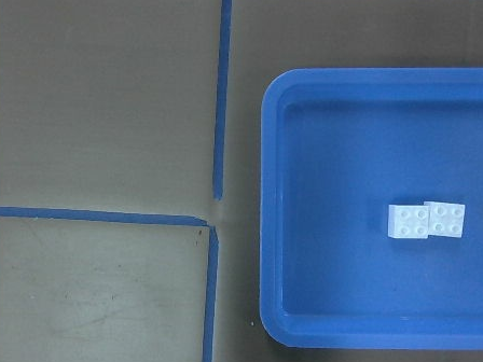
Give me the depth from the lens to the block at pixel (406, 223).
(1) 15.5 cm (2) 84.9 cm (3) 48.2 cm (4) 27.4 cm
(3)
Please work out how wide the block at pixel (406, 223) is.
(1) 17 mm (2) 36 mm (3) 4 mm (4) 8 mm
(2)
